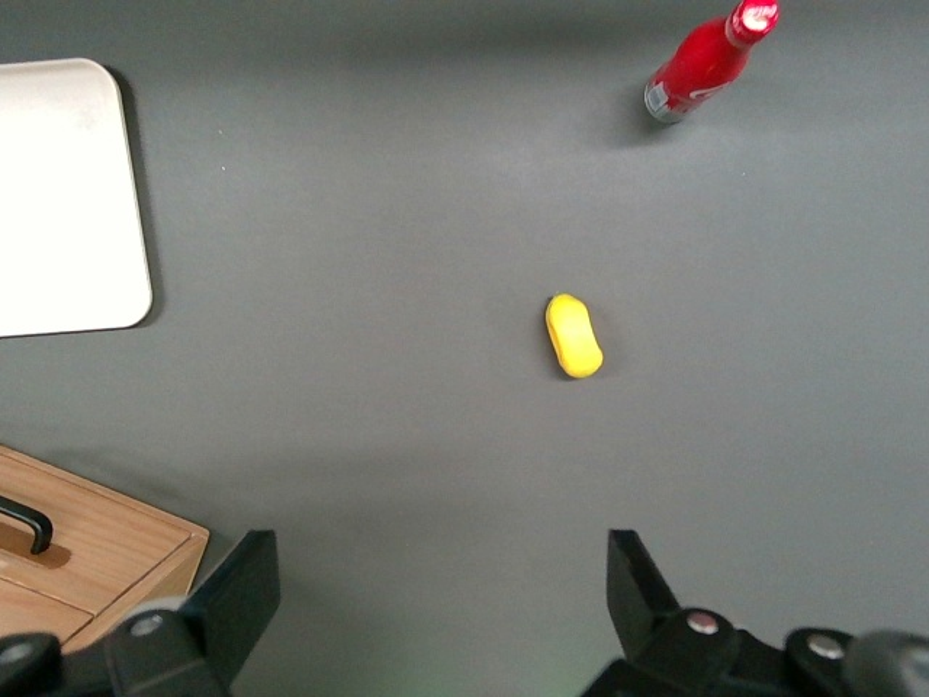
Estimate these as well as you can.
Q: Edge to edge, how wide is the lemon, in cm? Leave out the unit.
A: 4.2
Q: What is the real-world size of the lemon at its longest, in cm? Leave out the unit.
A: 8.5
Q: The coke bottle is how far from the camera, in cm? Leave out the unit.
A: 42.4
